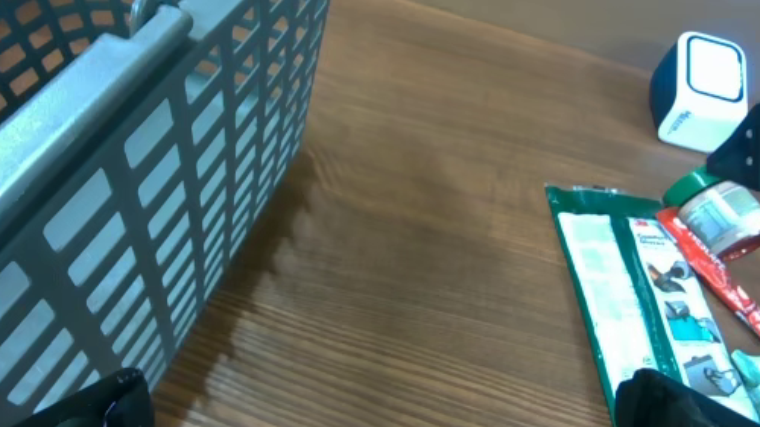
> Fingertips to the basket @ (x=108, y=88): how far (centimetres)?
From the fingertips, the distance to the basket @ (x=108, y=88) comes to 10.8 centimetres.
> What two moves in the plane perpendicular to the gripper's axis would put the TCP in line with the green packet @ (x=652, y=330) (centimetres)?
The sideways and vertical offset from the gripper's axis to the green packet @ (x=652, y=330) is 22.5 centimetres right and 20.0 centimetres down.
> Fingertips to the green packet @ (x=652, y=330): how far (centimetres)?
From the fingertips, the distance to the green packet @ (x=652, y=330) comes to 40.4 centimetres.
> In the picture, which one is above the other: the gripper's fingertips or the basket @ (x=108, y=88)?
In the picture, the basket @ (x=108, y=88) is above the gripper's fingertips.
